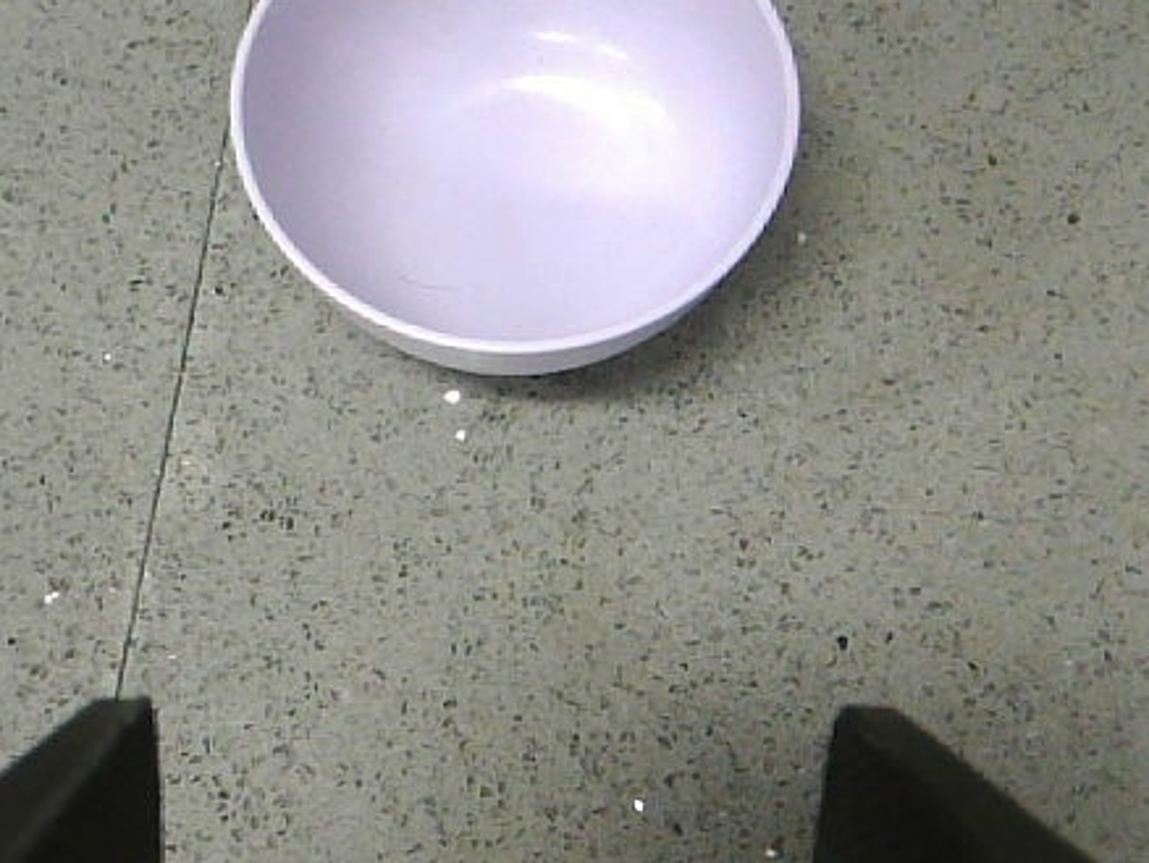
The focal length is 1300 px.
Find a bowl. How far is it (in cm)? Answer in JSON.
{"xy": [515, 95], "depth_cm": 35.8}
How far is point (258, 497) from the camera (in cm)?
33.5
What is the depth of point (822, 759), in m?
0.312
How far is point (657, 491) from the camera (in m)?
0.334
